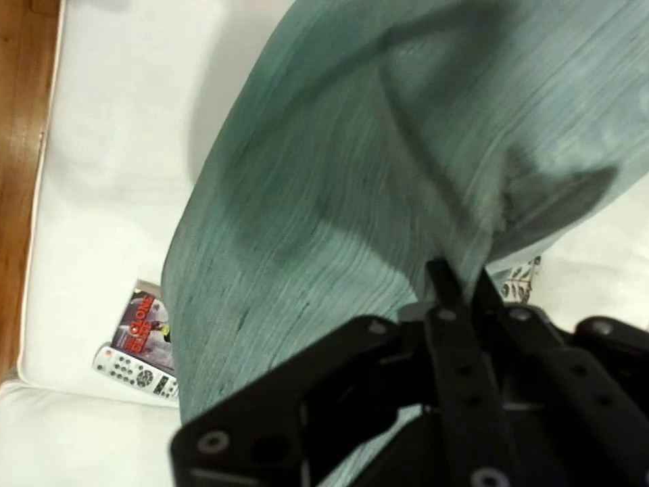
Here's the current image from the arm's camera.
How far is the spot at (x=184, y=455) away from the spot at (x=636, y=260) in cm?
57.9 cm.
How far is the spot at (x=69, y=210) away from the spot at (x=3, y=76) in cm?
61.2 cm.
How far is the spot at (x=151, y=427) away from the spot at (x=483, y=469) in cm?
89.3 cm.
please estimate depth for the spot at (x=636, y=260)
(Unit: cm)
52.8 cm.
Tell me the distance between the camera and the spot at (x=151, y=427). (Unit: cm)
85.8 cm.
